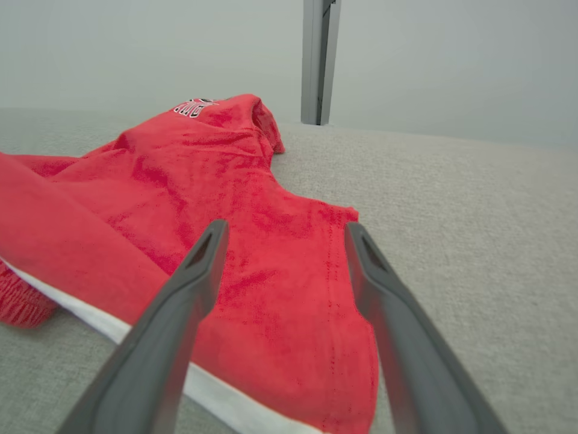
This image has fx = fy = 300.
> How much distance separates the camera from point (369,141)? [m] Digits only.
0.328
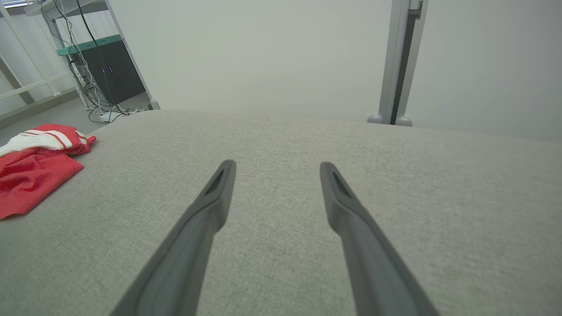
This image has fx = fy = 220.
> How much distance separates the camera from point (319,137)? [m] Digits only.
0.303
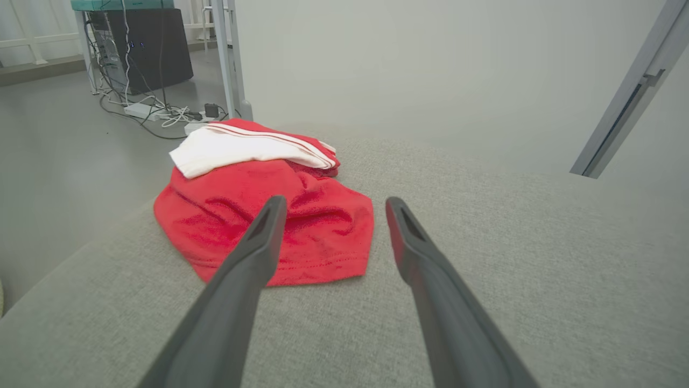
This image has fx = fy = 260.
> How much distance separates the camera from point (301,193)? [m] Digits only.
0.210
